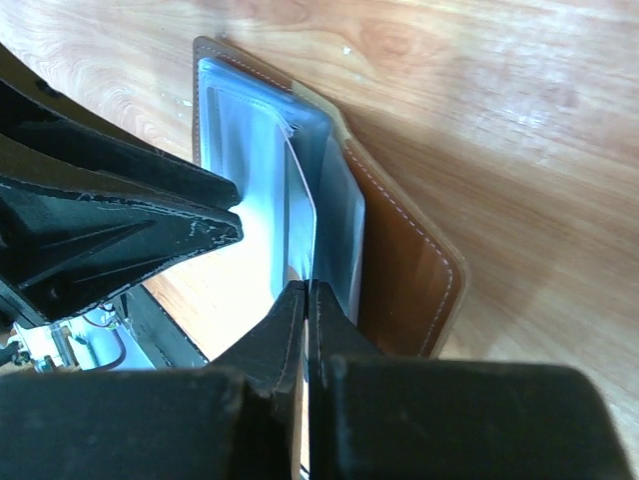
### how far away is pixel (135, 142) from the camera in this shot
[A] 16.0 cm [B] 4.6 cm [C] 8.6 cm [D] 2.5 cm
A

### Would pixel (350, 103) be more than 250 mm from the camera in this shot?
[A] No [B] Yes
A

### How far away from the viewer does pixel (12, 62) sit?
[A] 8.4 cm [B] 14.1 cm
B

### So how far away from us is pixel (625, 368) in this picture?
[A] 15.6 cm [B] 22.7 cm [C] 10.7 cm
C

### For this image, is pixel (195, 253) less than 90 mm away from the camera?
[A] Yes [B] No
B

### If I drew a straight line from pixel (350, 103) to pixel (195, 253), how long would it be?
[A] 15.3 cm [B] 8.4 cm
B

